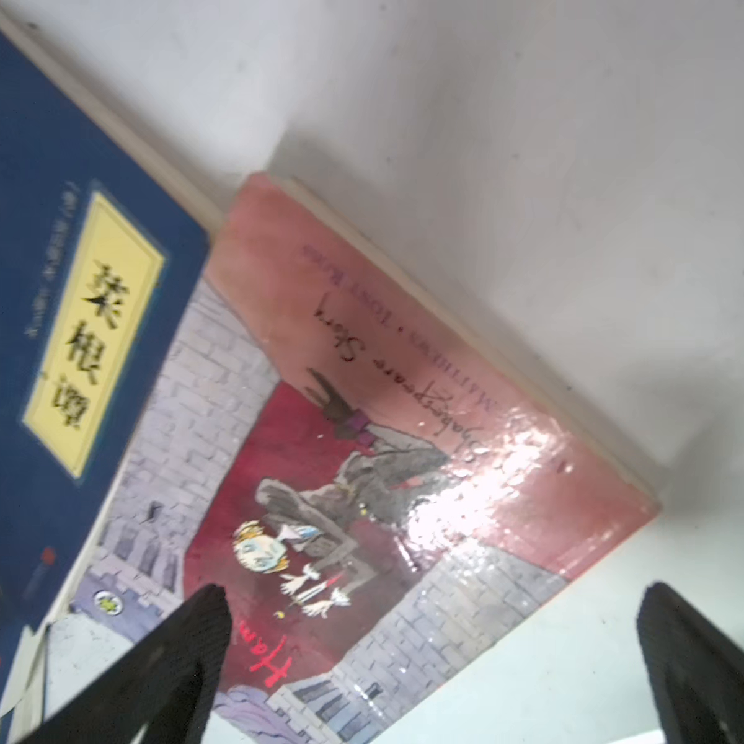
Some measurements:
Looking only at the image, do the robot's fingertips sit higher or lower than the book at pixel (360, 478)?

lower

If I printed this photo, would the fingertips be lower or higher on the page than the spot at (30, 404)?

lower

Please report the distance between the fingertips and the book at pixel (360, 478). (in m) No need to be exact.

0.05 m

